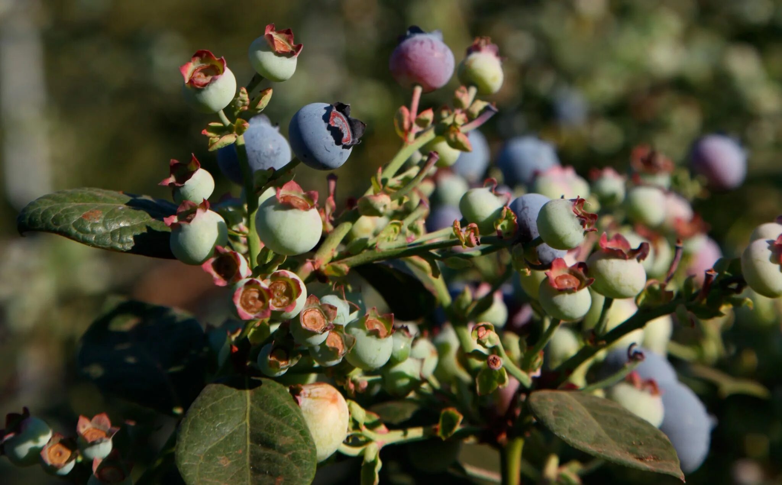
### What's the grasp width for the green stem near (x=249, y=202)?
About 2 millimetres

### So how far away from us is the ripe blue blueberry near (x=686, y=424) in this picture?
About 212 millimetres

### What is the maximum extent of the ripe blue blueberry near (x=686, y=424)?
About 18 millimetres

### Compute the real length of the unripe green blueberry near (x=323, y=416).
About 11 millimetres

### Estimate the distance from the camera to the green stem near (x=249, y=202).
About 170 millimetres

